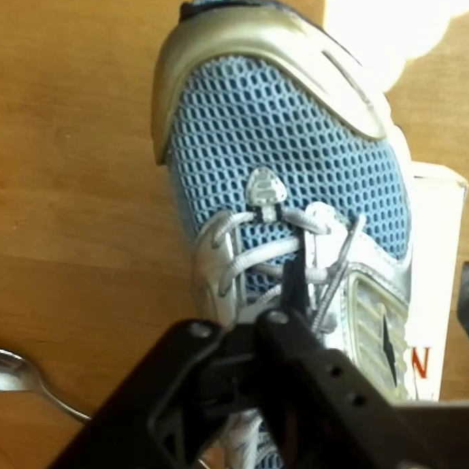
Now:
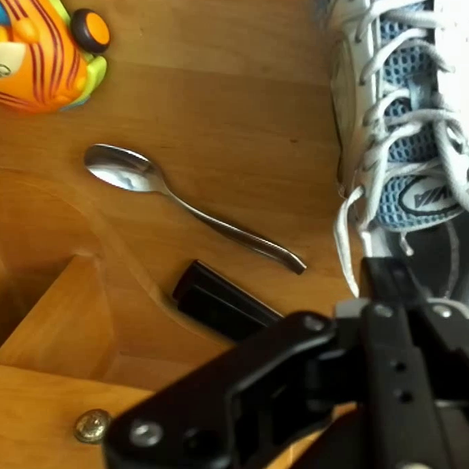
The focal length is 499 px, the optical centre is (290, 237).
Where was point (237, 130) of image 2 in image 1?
[126, 324]
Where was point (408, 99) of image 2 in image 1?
hidden
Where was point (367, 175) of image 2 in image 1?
[236, 454]
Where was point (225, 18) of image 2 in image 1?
[109, 215]
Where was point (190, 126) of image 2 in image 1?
[72, 320]
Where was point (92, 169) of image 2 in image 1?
out of view
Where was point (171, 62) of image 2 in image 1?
[50, 256]
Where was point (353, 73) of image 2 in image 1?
hidden
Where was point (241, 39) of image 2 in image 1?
[128, 235]
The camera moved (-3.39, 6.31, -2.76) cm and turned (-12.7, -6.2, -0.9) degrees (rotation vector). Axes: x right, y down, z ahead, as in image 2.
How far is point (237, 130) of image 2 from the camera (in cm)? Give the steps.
In image 1: (126, 324)
Lens distortion: small
Without the rotation = (126, 324) rotated by (12.7, 6.2, 0.9) degrees = (185, 209)
Shift in y = 209 - 130 = 79 px
Pixels from centre = 209 - 237 = -28 px
Depth = (focal length * move down - pixels from centre * move ahead) / shift = (499 * 6.31 - (-28) * (-2.76)) / 79 = (3148.69 - 77.28) / 79 = 3071.41 / 79 = 38.9 cm
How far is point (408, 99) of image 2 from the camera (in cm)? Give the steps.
In image 1: hidden, so can't triangulate
Estimated depth ~ 21.7 cm
